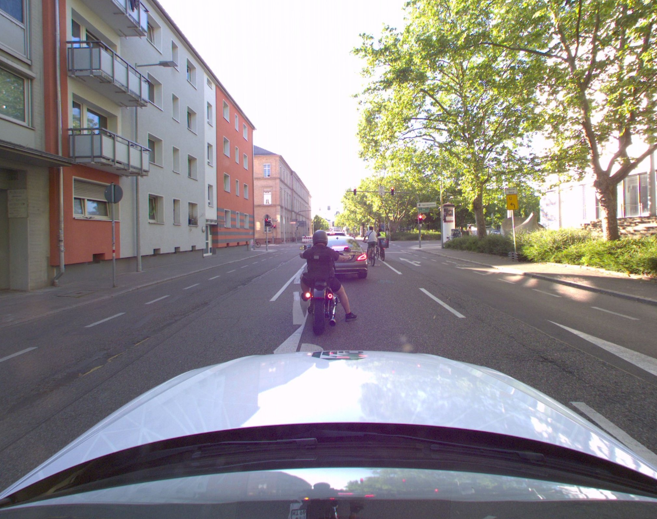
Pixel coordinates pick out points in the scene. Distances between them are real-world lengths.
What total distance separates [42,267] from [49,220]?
1372 millimetres

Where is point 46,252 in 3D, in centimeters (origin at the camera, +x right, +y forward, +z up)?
(-838, 951, 25)

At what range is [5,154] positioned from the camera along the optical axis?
762cm

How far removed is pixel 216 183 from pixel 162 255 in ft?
26.5

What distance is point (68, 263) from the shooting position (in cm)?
1016

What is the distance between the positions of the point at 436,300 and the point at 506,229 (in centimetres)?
1314

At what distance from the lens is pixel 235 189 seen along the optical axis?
85.4 ft

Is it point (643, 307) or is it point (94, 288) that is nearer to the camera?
point (643, 307)

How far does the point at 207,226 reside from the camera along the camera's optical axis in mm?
21577

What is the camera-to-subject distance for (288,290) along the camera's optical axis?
8.83 metres

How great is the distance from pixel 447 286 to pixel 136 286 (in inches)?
370

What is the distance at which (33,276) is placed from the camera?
919 centimetres

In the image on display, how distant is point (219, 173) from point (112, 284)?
45.5ft

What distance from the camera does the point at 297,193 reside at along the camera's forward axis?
217 ft

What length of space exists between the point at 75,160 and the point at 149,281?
444cm

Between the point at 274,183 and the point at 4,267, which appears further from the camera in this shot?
the point at 274,183

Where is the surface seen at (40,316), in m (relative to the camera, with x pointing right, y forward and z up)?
(-6.01, 6.81, -1.16)

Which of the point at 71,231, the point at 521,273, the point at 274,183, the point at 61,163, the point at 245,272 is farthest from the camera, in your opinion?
the point at 274,183

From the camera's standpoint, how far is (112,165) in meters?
10.4

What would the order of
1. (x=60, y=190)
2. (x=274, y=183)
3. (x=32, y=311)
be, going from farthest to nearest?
1. (x=274, y=183)
2. (x=60, y=190)
3. (x=32, y=311)

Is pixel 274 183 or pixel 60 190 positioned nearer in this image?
pixel 60 190

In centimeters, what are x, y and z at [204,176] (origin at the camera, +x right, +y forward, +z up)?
(-794, 1993, 527)

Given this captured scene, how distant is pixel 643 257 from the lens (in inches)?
356
